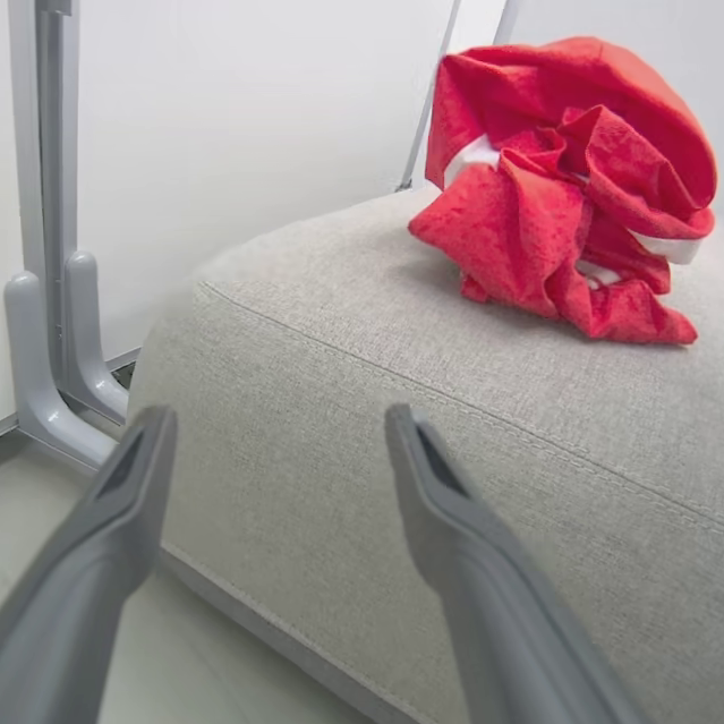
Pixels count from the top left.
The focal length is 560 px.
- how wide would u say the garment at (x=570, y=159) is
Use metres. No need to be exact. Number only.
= 0.18
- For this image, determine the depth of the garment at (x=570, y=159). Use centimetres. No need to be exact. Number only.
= 33
